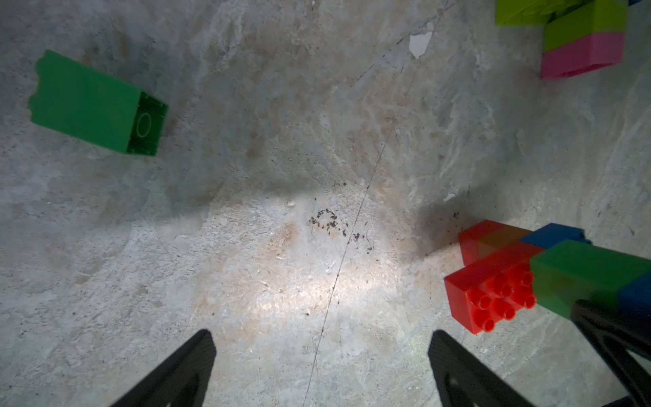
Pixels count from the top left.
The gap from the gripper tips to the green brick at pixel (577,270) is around 0.147 m.
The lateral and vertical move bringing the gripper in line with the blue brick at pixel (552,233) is 0.162 m right and 0.001 m up.
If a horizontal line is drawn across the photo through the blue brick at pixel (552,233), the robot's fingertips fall below it.
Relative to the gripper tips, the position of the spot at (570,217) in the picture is higher.
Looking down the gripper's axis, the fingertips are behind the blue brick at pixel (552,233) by 0.072 m.
